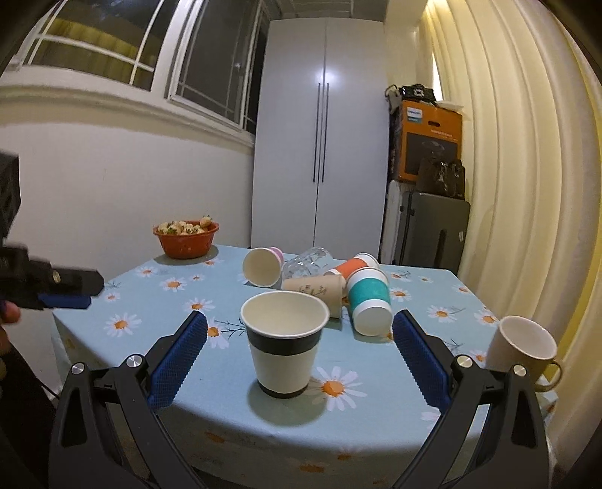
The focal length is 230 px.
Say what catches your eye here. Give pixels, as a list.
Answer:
- clear glass (307,260)
- black band (285,345)
- beige mug (521,348)

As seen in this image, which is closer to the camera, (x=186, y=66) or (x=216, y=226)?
(x=216, y=226)

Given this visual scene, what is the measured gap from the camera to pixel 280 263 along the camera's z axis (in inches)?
16.84

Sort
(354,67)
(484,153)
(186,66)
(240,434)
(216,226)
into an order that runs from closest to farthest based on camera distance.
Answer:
(240,434) → (216,226) → (186,66) → (484,153) → (354,67)

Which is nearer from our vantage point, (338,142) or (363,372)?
(363,372)

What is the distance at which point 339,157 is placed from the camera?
1.571 meters

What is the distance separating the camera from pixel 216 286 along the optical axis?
0.423 meters

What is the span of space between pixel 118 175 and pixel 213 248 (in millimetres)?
450

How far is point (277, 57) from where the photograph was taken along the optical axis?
1410 millimetres

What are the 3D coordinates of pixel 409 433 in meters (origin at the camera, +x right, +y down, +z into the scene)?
(0.103, 0.168, 0.143)

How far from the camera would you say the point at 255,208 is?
5.860ft

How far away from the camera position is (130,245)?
69.8 cm

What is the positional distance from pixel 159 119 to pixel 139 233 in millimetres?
468

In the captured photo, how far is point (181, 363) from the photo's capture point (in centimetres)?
7.9

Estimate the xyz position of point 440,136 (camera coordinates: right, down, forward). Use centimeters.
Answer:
(89.9, -72.0, 113.0)

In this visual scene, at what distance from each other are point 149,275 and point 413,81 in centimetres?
212.2

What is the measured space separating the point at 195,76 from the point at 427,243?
60.99 inches

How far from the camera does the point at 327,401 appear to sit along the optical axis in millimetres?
192
